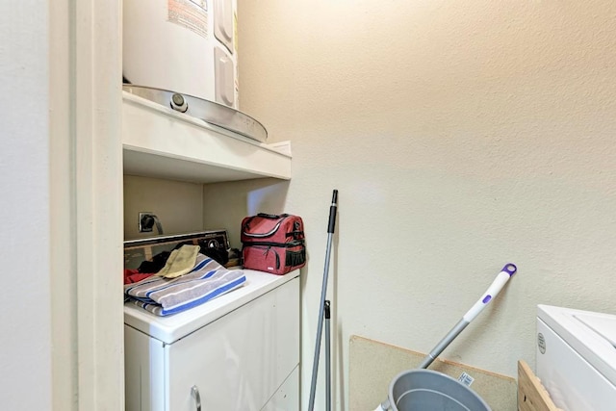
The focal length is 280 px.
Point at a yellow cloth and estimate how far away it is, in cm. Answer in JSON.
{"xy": [180, 262], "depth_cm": 102.3}
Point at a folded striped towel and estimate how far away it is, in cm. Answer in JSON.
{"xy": [185, 288], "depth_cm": 83.6}
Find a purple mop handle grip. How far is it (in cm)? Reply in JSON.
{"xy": [491, 292], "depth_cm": 93.0}
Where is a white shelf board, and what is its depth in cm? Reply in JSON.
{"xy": [193, 147], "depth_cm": 83.8}
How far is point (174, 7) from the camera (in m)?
0.849
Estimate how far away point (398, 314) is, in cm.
113.6
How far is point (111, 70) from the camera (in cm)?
58.0
